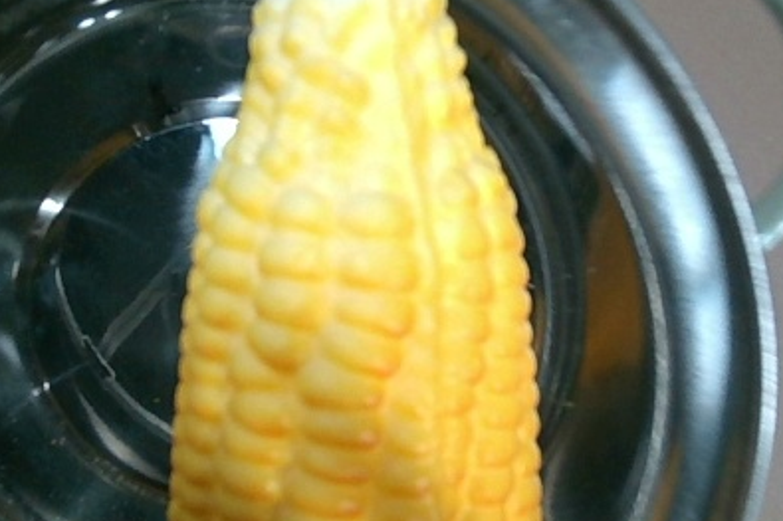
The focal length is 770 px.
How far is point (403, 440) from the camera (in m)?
0.089
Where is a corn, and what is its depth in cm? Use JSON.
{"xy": [355, 512], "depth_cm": 8.8}
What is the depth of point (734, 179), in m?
0.146
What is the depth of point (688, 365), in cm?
16.1
